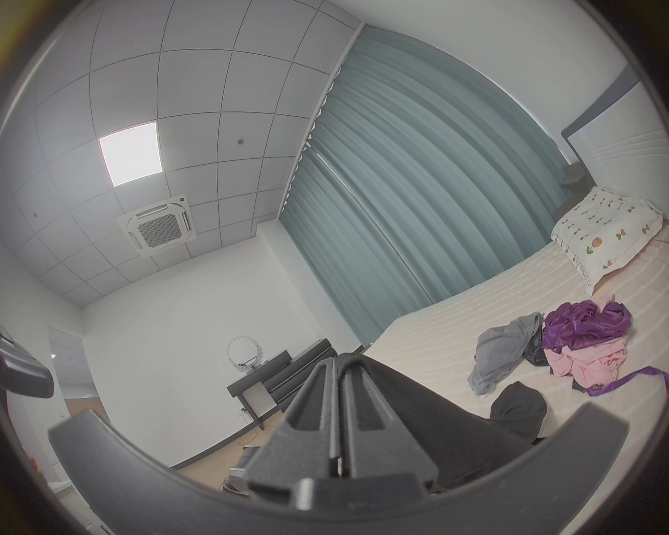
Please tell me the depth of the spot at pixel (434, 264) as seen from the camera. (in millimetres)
1614 millimetres

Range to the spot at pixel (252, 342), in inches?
101.8 inches

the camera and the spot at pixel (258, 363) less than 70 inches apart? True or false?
false

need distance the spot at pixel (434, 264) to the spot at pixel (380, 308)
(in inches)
39.6 inches

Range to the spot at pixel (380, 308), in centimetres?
235.7 centimetres

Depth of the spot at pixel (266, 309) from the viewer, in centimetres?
290.7 centimetres

